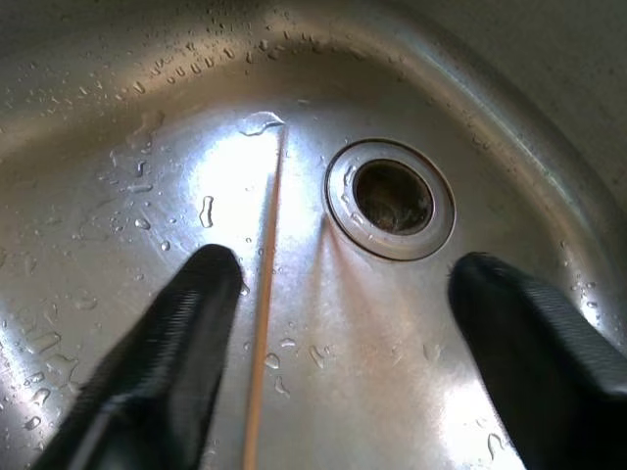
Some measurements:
Prompt: between the drain at [392, 195] and the thin wooden chopstick at [265, 294] which is further from camera
Response: The drain

Prompt: I'd like the distance from the camera to pixel [289, 211].
Response: ~27 centimeters

Prompt: Estimate the distance between the camera and pixel [518, 294].
Response: ~8 centimeters

